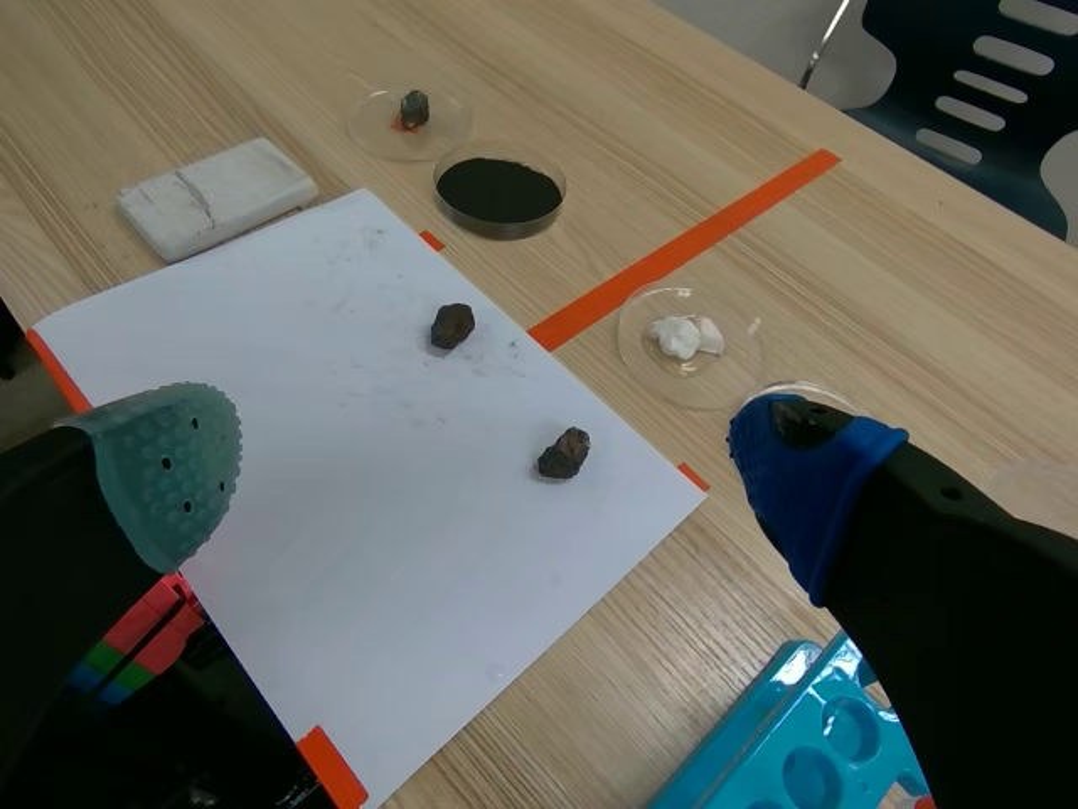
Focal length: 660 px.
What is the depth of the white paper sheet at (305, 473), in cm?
33.8
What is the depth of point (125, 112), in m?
0.45
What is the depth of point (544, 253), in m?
0.42
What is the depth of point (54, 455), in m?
0.08
